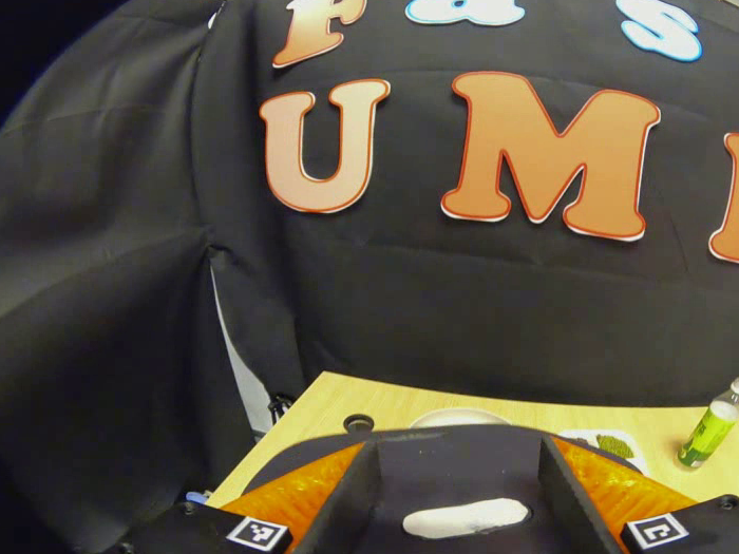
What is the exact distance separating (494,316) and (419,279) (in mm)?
165

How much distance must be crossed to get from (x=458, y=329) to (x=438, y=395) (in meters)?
0.17

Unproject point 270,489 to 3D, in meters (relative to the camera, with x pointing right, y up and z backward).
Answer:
(-0.043, -0.087, -0.100)

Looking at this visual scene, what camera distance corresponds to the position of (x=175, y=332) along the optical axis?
0.77 m

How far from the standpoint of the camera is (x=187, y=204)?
2.546ft

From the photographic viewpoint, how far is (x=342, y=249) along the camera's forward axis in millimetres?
702

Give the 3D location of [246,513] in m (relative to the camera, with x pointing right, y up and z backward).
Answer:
(-0.048, -0.085, -0.081)

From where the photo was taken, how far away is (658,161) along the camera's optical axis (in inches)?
15.12

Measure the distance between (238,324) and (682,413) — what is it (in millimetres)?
1164

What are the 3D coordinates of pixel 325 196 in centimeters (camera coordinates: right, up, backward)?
(-9.6, 18.6, -67.8)

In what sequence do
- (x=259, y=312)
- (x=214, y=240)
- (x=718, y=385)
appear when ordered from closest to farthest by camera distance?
1. (x=718, y=385)
2. (x=214, y=240)
3. (x=259, y=312)

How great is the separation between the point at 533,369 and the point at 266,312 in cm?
72.8

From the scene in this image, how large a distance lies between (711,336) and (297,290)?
0.97 metres

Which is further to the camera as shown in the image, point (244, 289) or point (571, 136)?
point (244, 289)

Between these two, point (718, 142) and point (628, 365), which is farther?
point (628, 365)

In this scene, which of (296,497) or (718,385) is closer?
(296,497)

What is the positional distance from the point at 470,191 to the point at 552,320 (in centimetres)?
31.1

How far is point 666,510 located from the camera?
45 mm

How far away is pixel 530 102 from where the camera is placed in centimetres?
44.6

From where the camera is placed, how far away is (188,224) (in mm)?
787

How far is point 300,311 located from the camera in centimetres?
86.6

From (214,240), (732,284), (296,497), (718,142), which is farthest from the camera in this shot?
(214,240)

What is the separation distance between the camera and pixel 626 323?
0.49 metres
